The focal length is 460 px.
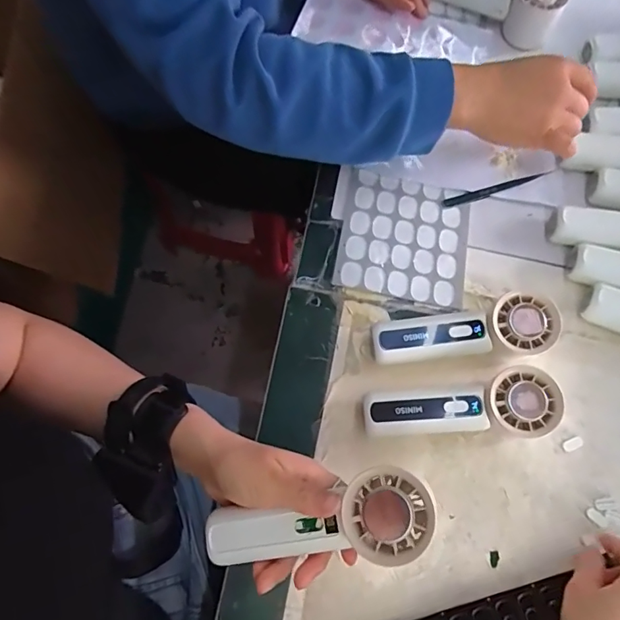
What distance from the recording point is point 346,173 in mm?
487

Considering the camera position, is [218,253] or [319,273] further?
[218,253]

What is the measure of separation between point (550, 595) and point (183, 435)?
1.037 ft

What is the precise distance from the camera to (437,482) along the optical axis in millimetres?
390

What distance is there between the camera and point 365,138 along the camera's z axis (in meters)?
0.412

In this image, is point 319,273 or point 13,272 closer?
point 319,273

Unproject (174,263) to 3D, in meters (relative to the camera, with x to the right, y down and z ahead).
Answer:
(-0.372, -0.128, 1.284)

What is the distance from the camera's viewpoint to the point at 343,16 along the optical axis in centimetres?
57.6

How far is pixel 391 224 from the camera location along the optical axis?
47.5cm

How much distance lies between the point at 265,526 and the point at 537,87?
1.418ft

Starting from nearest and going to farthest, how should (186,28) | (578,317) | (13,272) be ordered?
(186,28)
(578,317)
(13,272)

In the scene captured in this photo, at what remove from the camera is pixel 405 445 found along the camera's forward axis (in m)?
0.392

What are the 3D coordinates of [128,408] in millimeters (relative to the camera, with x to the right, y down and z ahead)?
(-142, 77, 363)

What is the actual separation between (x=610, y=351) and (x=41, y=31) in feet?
2.934

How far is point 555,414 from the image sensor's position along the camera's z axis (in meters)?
0.360

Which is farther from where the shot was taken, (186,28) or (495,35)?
(495,35)

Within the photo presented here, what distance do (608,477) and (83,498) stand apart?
43.9 centimetres

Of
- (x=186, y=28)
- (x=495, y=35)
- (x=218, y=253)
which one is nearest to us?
(x=186, y=28)

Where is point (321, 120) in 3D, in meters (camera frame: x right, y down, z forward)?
(0.010, -0.158, 0.390)

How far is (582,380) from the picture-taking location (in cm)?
42.6

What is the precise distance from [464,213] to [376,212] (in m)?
0.095

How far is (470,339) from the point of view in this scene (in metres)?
0.394

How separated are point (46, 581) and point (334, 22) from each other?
62.9cm
